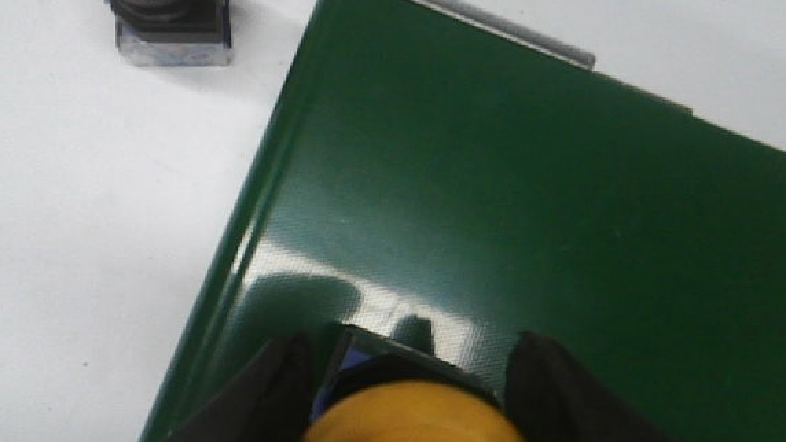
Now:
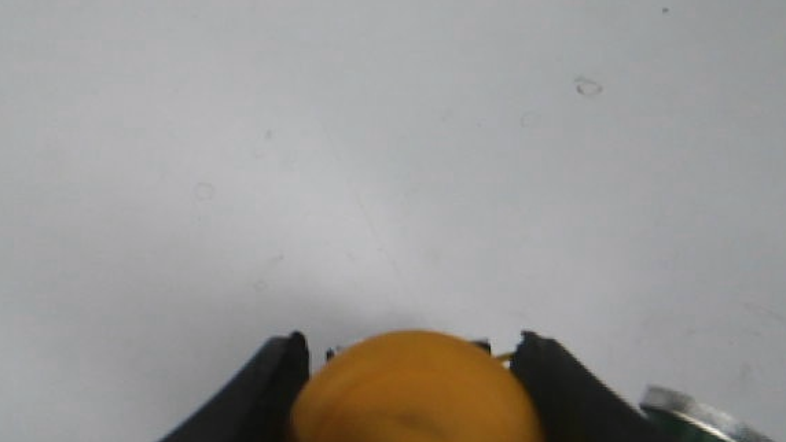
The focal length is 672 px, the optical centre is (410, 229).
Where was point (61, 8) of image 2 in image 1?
out of view
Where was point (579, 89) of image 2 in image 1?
out of view
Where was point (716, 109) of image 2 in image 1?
out of view
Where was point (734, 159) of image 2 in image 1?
out of view
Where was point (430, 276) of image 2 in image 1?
out of view
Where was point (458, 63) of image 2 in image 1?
out of view
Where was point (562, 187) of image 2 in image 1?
out of view
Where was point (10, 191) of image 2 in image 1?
out of view
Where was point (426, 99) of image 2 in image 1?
out of view
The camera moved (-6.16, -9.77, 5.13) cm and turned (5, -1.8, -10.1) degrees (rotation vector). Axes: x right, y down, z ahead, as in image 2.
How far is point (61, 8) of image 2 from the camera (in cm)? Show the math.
Match in image 1: out of view, so can't triangulate
Depth ≈ 20.4 cm
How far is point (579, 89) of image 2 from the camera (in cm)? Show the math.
Match in image 1: out of view, so can't triangulate
Depth ≈ 22.5 cm
